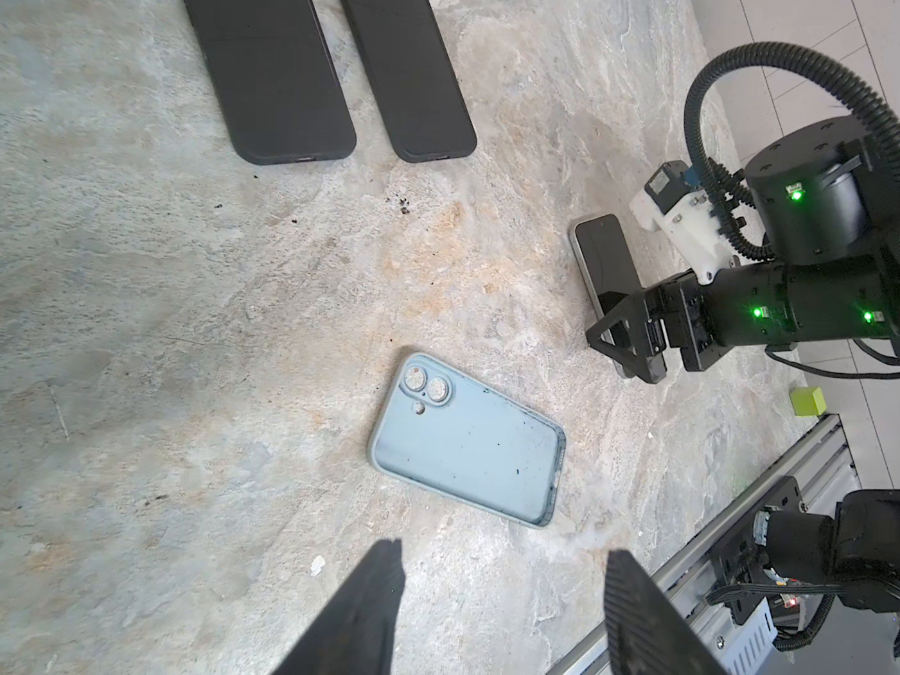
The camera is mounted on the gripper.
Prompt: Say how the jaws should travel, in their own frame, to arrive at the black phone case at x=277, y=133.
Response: 5.3 inches left, 2.5 inches up and 8.8 inches forward

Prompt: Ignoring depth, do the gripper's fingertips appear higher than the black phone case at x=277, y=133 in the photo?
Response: no

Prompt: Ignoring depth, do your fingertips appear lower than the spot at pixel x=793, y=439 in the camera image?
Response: yes

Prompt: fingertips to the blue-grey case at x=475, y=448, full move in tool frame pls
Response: 0.7 inches left, 5.0 inches down and 6.7 inches forward

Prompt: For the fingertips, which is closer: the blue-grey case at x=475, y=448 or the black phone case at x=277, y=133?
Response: the blue-grey case

